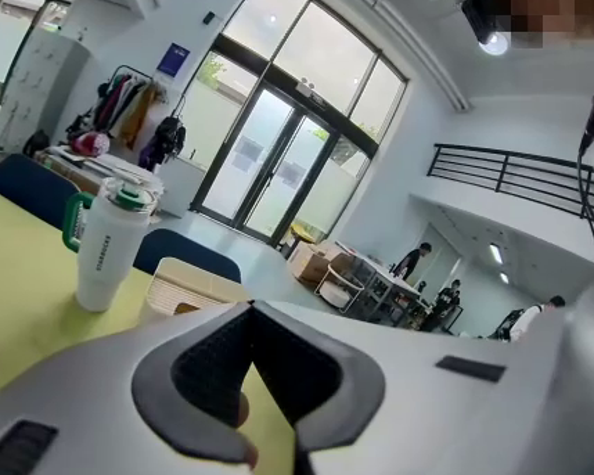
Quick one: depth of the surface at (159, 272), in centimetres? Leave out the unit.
31.0
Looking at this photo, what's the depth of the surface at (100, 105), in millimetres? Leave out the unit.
1426
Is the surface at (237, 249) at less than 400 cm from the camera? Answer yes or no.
yes
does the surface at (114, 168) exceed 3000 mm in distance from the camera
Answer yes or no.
no
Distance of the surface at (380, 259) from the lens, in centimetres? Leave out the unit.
471.0
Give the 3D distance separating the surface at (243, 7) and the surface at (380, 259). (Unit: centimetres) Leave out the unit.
552.8
